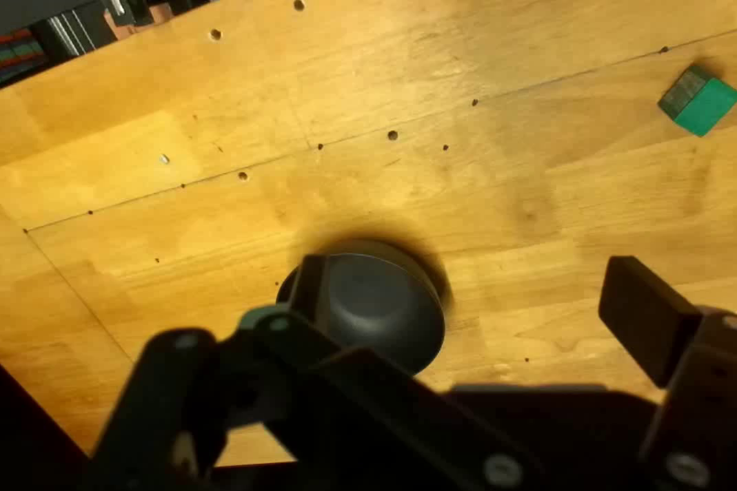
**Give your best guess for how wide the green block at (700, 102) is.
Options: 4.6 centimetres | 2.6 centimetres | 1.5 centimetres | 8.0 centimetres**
4.6 centimetres

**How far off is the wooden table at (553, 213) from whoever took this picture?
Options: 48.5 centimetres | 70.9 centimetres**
48.5 centimetres

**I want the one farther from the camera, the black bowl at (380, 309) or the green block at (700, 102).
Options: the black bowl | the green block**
the black bowl

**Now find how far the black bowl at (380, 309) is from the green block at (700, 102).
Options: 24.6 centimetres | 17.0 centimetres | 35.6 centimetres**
35.6 centimetres

